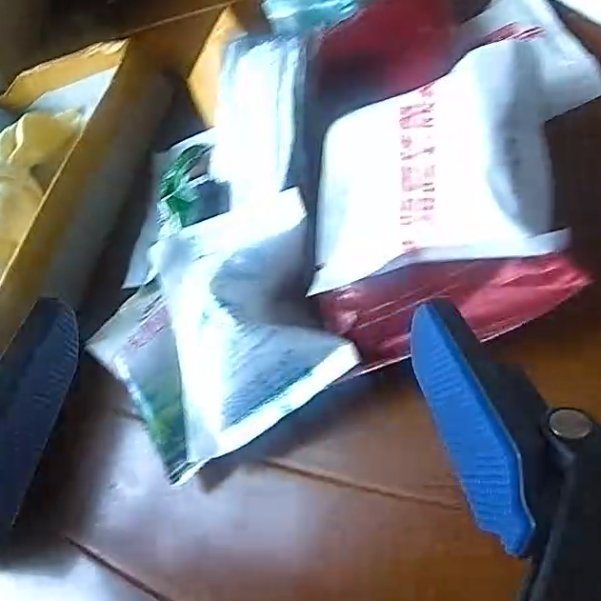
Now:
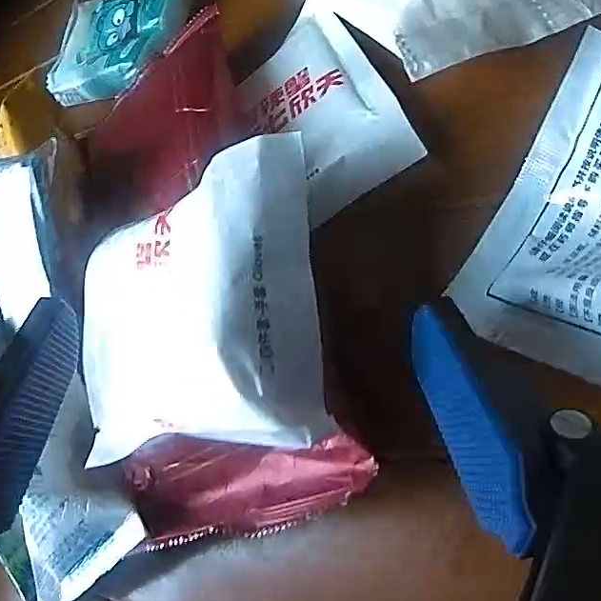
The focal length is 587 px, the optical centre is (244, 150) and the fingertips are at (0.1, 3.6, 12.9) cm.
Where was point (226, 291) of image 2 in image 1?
[491, 136]
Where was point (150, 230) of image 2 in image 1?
[413, 97]
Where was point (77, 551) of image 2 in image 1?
[263, 391]
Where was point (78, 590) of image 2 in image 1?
[248, 436]
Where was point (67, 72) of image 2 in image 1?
[278, 2]
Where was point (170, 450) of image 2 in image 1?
[404, 279]
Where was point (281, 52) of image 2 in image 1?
[489, 11]
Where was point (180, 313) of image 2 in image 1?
[450, 150]
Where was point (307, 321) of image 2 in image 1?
[539, 173]
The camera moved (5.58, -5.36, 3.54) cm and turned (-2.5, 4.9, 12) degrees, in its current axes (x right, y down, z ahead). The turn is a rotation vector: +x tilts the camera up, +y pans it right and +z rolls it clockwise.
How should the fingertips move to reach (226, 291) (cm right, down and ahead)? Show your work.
Match in image 1: (491, 136)
Lens distortion: noticeable, but triangulation still works here
Without the rotation = (491, 136) rotated by (2.5, -4.9, -12) degrees = (424, 67)
Shift in y = 67 − 291 = -224 px
Pixels from centre = 67 − 150 = -83 px
Depth = (focal length × move down − pixels from centre × move ahead) / shift = (587 × (-5.36) − (-83) × 3.54) / (-224) = (-3146.32 − (-293.82)) / (-224) = -2852.5 / (-224) = 12.7 cm
Right of the camera = (x − centre x) × depth / focal length = (226 − 244) × 12.7 / 587 = -0.4 cm
Down from the camera = (y − centre y) × depth / focal length = (291 − 150) × 12.7 / 587 = 3.1 cm
From the fingertips = (right, down, depth) − fingertips = (-0.4, 3.1, 12.7) − (0.1, 3.6, 12.9) = (-0.5, -0.5, -0.2) cm
Between the fingers? yes
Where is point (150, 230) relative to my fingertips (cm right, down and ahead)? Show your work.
Match in image 1: (413, 97)
Lens distortion: small
Without the rotation = (413, 97) rotated by (2.5, -4.9, -12) degrees = (344, 44)
Shift in x = 344 − 150 = 194 px
Pixels from centre = 344 − 244 = 100 px
Depth = (focal length × move right − pixels from centre × move ahead) / shift = (587 × 5.58 − 100 × 3.54) / 194 = (3275.46 − 354) / 194 = 2921.46 / 194 = 15.1 cm
Right of the camera = (x − centre x) × depth / focal length = (150 − 244) × 15.1 / 587 = -2.4 cm
Down from the camera = (y − centre y) × depth / focal length = (230 − 150) × 15.1 / 587 = 2.1 cm
From the fingertips = (right, down, depth) − fingertips = (-2.4, 2.1, 15.1) − (0.1, 3.6, 12.9) = (-2.5, -1.5, 2.2) cm
Between the fingers? no
